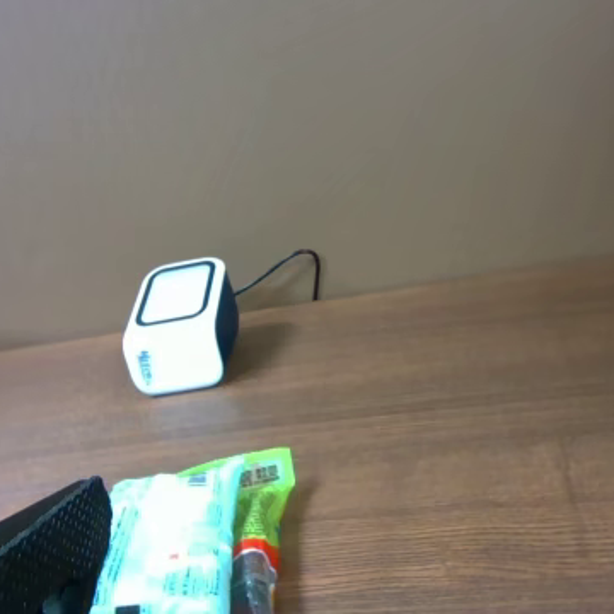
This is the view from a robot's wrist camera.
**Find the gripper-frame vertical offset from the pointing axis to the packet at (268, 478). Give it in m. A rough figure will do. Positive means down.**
0.17

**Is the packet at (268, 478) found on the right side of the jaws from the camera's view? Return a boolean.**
False

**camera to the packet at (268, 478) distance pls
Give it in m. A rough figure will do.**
0.35

